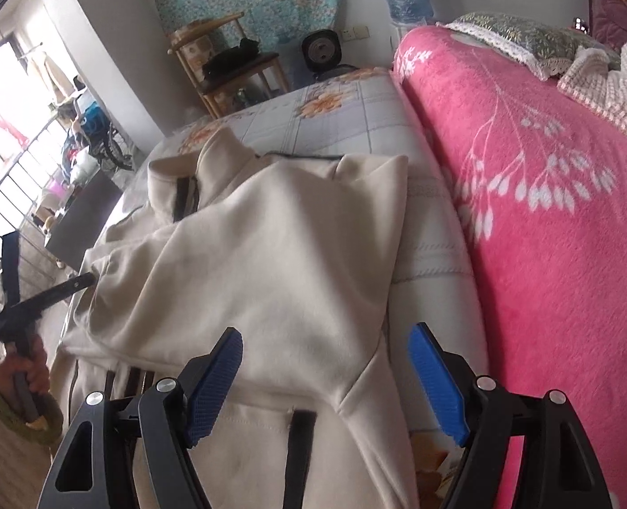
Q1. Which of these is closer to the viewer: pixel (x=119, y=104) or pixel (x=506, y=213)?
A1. pixel (x=506, y=213)

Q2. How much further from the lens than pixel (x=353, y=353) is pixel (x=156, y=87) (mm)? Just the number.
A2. 1146

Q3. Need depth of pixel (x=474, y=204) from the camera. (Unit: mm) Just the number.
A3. 205

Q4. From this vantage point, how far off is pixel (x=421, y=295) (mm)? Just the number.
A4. 168

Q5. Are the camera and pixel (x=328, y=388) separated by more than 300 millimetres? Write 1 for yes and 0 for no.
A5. 0

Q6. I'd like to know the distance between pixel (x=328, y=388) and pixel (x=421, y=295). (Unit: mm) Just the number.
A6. 84

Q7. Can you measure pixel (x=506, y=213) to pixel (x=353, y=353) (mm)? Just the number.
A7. 153

